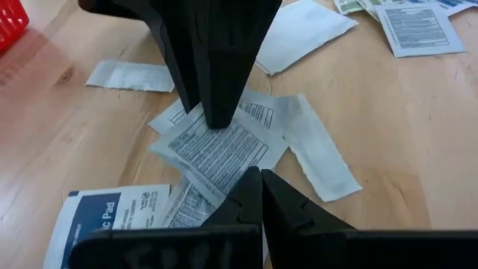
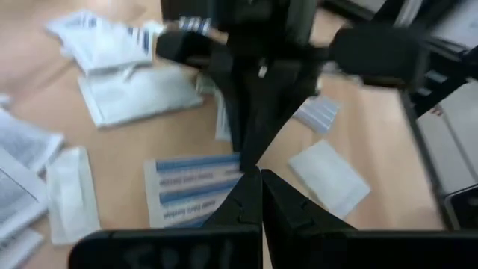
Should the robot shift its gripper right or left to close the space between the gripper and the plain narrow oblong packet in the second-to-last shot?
Right.
